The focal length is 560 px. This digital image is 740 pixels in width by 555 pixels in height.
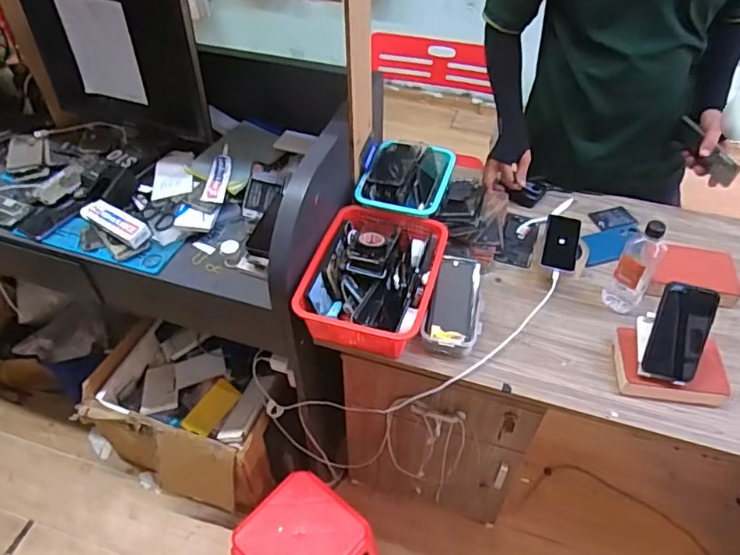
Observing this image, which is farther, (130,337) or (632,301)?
(130,337)

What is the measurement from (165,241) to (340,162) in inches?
14.73

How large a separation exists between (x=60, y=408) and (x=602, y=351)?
1.530 m

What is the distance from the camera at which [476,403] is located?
106.7cm

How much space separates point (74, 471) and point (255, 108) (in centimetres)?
112.4

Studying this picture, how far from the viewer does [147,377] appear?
59.85 inches

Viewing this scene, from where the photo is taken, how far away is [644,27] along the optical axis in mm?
1045

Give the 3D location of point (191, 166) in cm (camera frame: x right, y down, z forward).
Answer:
(-37.2, -23.1, 116.3)

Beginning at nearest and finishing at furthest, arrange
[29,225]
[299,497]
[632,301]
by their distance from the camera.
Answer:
[632,301] < [29,225] < [299,497]

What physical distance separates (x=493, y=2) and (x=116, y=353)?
4.129 feet

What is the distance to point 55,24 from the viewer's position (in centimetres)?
109.2

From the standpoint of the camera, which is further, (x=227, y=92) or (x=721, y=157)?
(x=227, y=92)

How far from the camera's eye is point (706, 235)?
117.0 cm

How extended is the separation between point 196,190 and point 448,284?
543 mm

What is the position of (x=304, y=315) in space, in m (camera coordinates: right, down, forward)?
(-0.110, 0.065, 0.934)

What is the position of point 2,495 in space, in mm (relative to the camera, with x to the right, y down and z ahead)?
(-1002, 595, 1523)

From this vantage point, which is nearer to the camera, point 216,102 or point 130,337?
point 216,102

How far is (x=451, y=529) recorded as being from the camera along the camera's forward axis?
1473 millimetres

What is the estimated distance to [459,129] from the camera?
108.93 inches

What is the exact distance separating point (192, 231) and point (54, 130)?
0.489 metres

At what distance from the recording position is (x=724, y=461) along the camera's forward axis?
159.5 cm

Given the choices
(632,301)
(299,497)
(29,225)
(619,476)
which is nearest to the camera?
(632,301)

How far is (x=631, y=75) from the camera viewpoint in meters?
1.095
